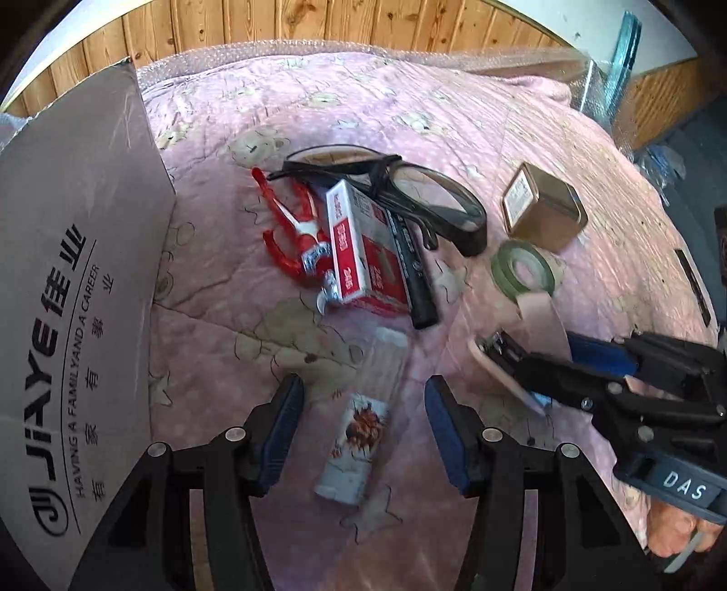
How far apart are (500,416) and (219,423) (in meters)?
0.14

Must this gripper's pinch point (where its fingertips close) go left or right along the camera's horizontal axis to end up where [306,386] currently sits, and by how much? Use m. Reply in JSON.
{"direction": "left", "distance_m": 0.025}

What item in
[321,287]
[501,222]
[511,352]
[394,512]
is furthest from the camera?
[501,222]

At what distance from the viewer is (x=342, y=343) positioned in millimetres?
133

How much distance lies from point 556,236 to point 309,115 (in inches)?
10.07

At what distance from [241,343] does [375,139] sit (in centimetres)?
20.5

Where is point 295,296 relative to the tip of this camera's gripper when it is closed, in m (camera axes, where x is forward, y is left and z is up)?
(0.010, 0.035, 0.041)

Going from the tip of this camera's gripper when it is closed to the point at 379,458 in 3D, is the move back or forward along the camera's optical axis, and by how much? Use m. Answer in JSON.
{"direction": "back", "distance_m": 0.020}

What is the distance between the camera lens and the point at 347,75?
0.31m

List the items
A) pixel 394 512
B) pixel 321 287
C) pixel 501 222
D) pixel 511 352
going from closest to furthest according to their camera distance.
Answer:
pixel 394 512
pixel 511 352
pixel 321 287
pixel 501 222

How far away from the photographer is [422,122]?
0.823ft

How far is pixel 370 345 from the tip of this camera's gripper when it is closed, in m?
0.02

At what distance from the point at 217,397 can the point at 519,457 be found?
123 millimetres

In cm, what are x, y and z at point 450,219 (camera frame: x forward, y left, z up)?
(13.6, -4.6, 4.6)

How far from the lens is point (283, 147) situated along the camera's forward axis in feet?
0.66

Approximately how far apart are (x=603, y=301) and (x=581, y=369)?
5.63 inches

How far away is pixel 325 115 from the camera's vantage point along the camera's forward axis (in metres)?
0.23

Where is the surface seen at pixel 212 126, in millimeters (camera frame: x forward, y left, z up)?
(217, 160, 192)

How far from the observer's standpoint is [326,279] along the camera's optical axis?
13.6 cm

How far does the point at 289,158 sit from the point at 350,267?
0.11m

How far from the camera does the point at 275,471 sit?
72 millimetres

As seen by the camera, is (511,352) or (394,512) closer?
(394,512)

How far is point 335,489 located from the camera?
102mm

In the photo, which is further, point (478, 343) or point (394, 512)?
point (478, 343)

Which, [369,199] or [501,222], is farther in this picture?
[501,222]

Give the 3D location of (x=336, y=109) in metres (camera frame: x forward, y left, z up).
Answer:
(0.244, 0.029, 0.213)

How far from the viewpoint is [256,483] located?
6.1 centimetres
